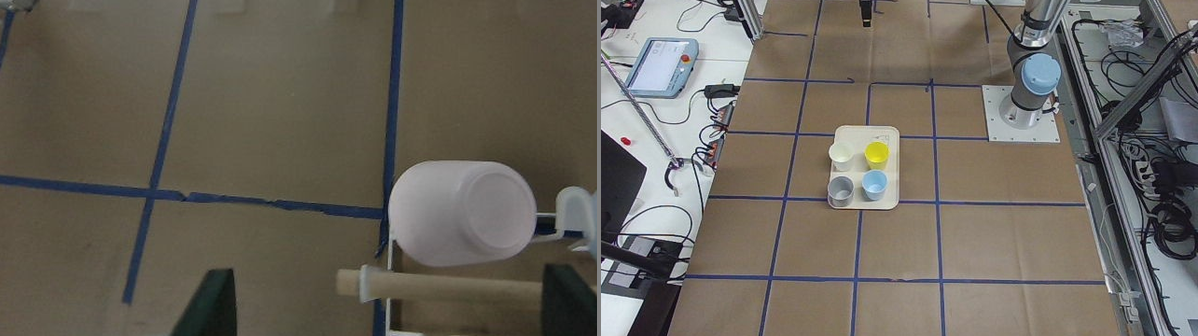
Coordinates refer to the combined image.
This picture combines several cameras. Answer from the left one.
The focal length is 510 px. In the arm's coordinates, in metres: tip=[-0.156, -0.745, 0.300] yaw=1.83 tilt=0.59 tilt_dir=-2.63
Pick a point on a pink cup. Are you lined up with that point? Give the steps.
Pink cup: at (466, 211)
Going straight down, the gripper lands at: (425, 318)
Gap right in the image ≈ 0.034 m
Gap up in the image ≈ 0.051 m
Image right, in the arm's axes = (cos(yaw), sin(yaw)) = (cos(1.83), sin(1.83)) = (-0.256, 0.967)
Image up, in the arm's axes = (-sin(yaw), cos(yaw)) = (-0.967, -0.256)
Move = gap right × image right + gap up × image up = 0.034 × (-0.256, 0.967) + 0.051 × (-0.967, -0.256) = (-0.058, 0.020) m
Goal = tip + move = (-0.156, -0.745) + (-0.058, 0.020) = (-0.214, -0.725) m
Distance to move = √((-0.058)² + 0.020²) = 0.061 m
Lined up (within 0.02 m)? 0.061 ≥ 0.02, so no
